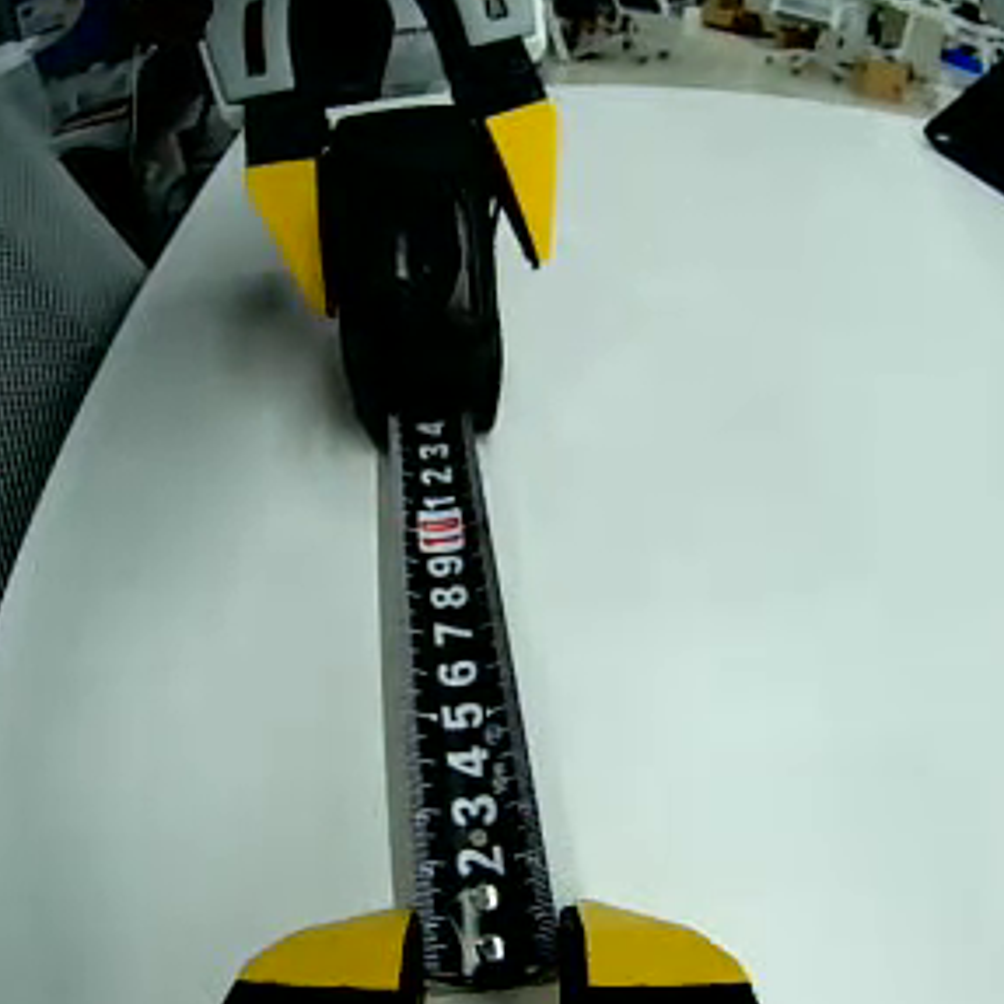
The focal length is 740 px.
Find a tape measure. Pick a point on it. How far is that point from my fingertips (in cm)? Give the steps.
Where the fingertips would meet: pixel (515, 881), depth ≈ 12.5 cm
Tape measure: pixel (481, 900), depth ≈ 11.3 cm
Forward = object depth − fingertip depth = 11.3 − 12.5 = -1.2 cm
Right of the fingertips ≈ -0.6 cm
Down from the fingertips ≈ -0.2 cm
Straight-line distance = √(forward² + right² + down²) = √((-1.2)² + (-0.6)² + (-0.2)²) = 1.4 cm
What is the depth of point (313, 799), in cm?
14.0
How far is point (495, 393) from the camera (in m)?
0.20
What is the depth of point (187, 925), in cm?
12.2
